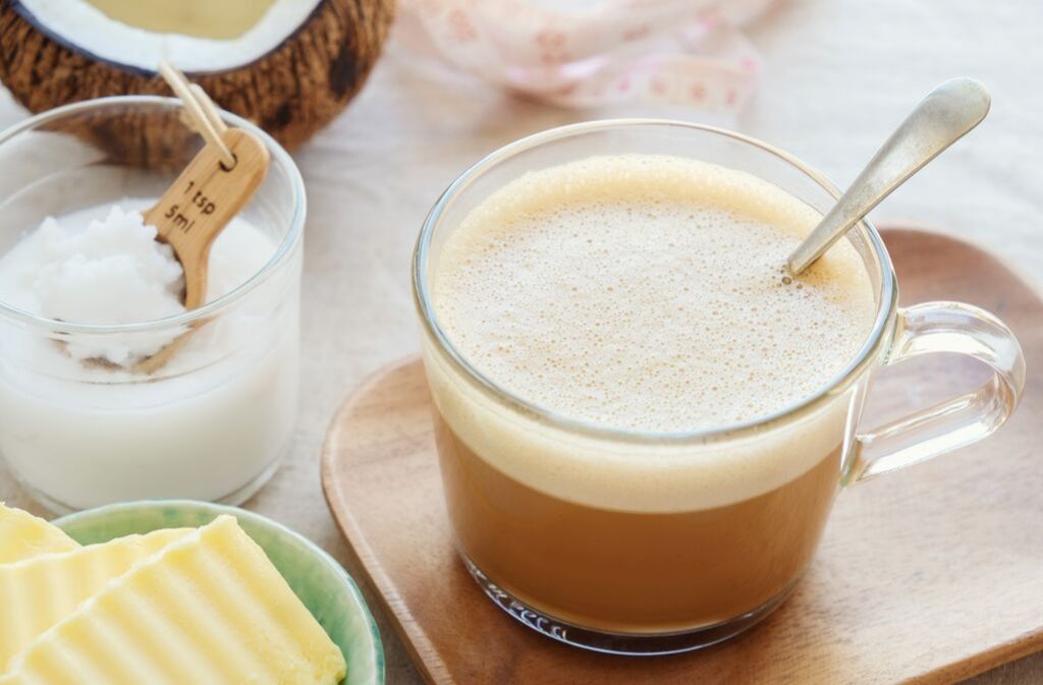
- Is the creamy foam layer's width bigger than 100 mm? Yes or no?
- no
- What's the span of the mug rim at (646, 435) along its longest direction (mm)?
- 89 mm
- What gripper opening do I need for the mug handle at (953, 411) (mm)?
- 27 mm
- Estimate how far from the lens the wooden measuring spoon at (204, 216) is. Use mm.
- 436 mm
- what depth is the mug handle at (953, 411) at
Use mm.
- 404 mm
